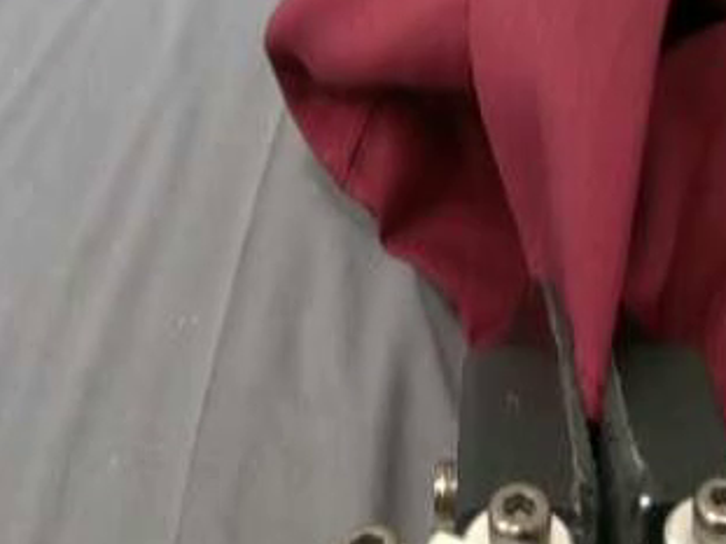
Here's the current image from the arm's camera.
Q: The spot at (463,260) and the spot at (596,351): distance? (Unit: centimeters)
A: 15.4 cm.
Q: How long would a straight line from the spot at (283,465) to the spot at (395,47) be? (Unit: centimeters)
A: 10.6 cm.
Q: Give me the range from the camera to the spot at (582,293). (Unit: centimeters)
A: 11.8 cm.
